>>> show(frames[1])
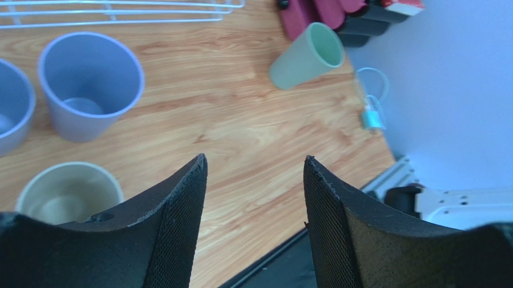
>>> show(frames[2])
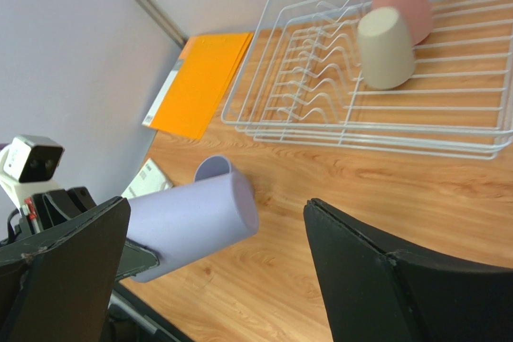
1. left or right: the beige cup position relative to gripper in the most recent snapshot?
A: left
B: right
B
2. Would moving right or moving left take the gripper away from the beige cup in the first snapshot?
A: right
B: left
A
